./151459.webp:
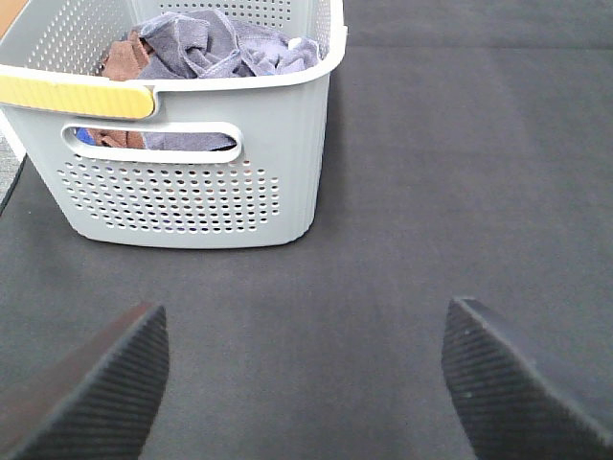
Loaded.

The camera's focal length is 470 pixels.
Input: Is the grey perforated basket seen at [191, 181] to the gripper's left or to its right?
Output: Left
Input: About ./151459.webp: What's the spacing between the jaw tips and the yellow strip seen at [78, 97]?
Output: 0.239 m
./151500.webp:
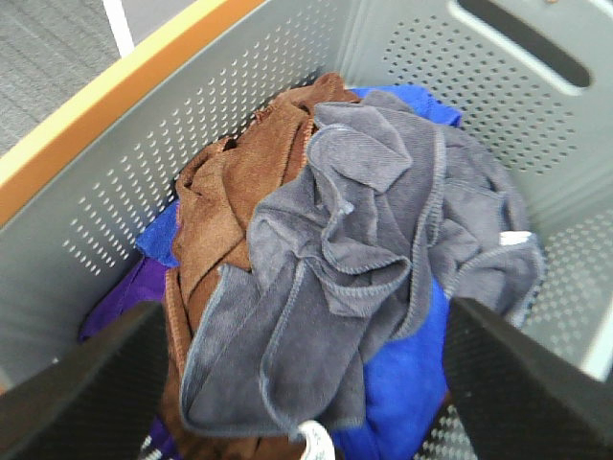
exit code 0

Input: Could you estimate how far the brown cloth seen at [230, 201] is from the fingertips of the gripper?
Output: 0.222 m
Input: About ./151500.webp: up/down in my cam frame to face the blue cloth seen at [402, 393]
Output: Down
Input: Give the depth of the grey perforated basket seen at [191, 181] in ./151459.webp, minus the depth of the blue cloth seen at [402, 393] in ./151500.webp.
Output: 0.060 m
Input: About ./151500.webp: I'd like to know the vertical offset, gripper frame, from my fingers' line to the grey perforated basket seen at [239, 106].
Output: Up by 0.019 m
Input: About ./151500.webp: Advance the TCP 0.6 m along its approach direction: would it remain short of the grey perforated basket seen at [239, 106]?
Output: No
